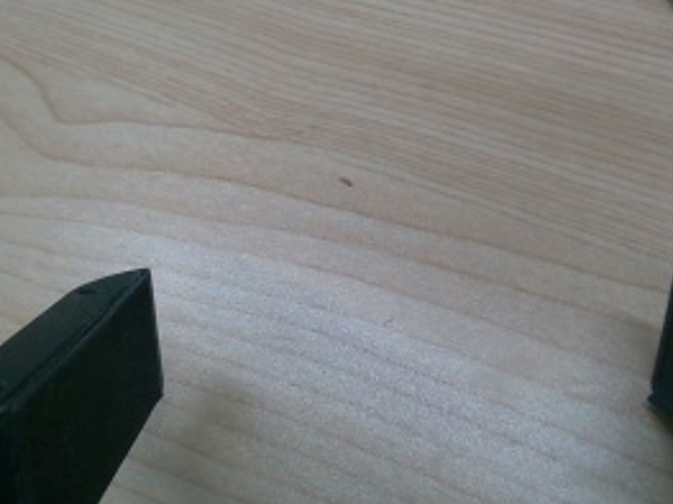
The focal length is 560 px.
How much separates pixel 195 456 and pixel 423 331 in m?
0.048

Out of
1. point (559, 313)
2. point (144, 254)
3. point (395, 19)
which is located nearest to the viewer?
point (559, 313)

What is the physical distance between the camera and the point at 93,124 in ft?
0.478

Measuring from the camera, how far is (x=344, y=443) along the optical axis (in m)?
0.100

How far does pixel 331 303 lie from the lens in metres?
0.113

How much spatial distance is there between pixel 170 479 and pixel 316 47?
108 millimetres

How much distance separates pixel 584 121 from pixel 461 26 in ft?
0.137

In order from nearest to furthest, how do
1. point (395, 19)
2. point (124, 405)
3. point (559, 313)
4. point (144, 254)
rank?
point (124, 405) < point (559, 313) < point (144, 254) < point (395, 19)

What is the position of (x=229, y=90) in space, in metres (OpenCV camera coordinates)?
(-0.027, -0.041, 0.144)

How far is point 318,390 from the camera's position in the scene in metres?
0.105

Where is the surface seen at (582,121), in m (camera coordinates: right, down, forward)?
(0.055, -0.029, 0.123)

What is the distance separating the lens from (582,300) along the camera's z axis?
0.105 metres

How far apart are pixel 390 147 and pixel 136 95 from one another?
0.230 feet

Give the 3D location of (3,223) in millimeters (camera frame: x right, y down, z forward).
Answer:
(-79, -7, 135)

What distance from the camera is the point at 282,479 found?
0.099 meters

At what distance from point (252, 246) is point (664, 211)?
0.282 feet

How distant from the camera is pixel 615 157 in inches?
4.64

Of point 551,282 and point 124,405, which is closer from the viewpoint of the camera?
point 124,405

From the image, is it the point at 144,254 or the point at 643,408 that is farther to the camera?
the point at 144,254

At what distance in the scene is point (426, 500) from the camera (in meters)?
0.093

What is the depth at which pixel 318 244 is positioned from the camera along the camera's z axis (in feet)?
0.391

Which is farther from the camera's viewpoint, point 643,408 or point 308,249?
point 308,249
